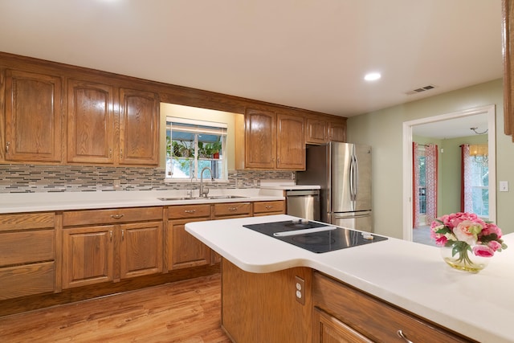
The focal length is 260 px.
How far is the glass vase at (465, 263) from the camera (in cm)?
88.3
